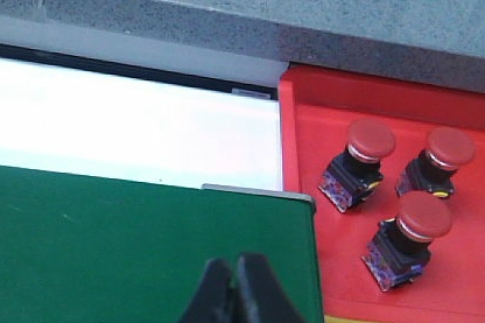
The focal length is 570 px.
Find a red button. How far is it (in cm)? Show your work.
Pixel: (423, 219)
Endpoints: (396, 216), (450, 216)
Size in the image = 450 - 396 = 54 px
Actual size ~ 3.6 cm
Depth = focal length * actual size / size in the image = 570 * 3.6 / 54 = 38.0 cm
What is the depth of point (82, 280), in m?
0.322
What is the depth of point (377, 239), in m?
0.424
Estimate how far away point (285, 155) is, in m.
0.466
